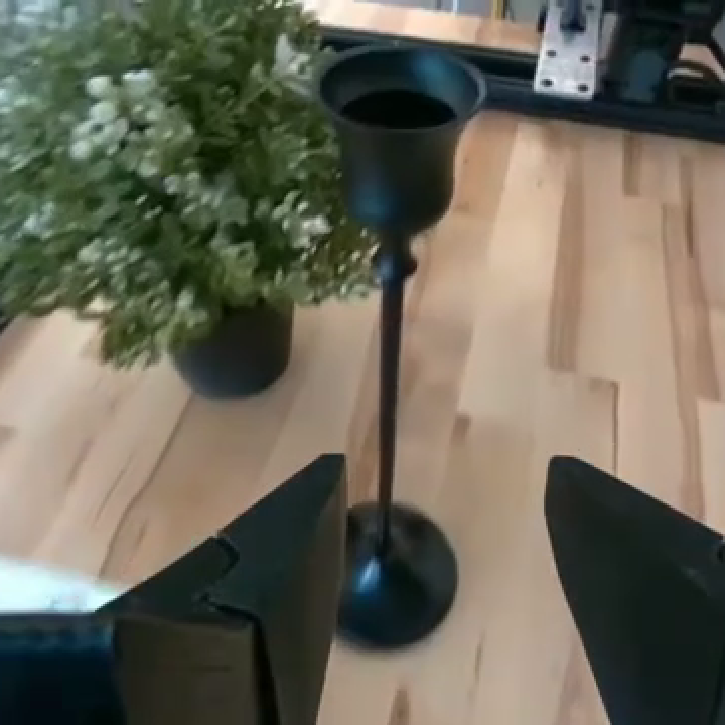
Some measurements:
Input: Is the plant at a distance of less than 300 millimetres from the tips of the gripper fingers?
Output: yes
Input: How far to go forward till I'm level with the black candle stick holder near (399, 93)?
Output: The approach depth from the fingertips to the black candle stick holder is about 41 millimetres.
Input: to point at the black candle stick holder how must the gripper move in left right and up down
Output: Aligning the claw with the black candle stick holder in the gripper's frame takes 8 millimetres left and 63 millimetres up.
